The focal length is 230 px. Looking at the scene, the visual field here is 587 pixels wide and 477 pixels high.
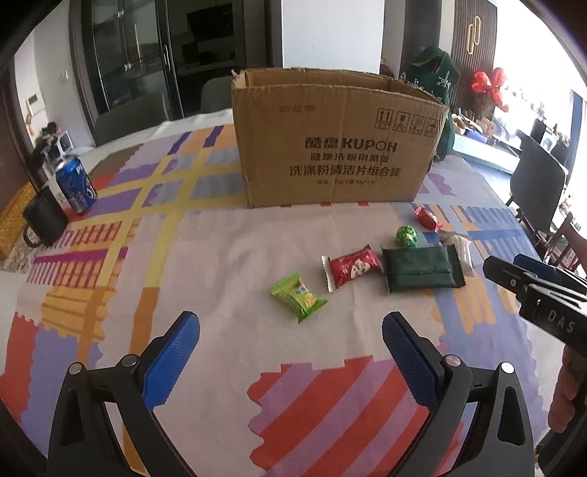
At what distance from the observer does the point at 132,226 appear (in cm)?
26.4

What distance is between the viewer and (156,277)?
21.3cm

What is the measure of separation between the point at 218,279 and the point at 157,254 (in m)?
0.091

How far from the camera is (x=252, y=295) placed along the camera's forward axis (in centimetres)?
20.2

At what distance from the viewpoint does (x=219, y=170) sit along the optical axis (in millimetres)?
341

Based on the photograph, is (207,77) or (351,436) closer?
(351,436)

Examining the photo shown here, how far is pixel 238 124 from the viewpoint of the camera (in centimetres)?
18.5

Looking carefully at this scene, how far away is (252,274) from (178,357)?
0.442 ft

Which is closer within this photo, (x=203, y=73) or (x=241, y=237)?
(x=241, y=237)

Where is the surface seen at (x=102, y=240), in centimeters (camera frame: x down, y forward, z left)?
(-1.4, 25.1, 28.4)

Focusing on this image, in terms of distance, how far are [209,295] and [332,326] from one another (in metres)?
0.117

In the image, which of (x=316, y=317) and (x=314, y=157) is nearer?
(x=316, y=317)

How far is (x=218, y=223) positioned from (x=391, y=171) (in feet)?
0.713

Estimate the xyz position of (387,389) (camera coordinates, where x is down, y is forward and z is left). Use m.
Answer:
(0.113, 0.144, -0.078)

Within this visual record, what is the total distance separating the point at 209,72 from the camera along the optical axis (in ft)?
7.644

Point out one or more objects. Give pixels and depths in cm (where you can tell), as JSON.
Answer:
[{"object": "blue can", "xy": [75, 184]}, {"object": "red packet", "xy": [352, 266], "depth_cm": 19.9}, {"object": "green lollipop", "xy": [406, 237], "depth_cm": 22.1}, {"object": "black mug", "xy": [44, 220]}, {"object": "red candy", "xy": [427, 218], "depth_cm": 24.8}, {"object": "open cardboard box", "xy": [338, 143], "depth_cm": 20.9}]

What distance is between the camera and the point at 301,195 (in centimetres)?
26.5

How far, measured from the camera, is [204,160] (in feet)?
1.204
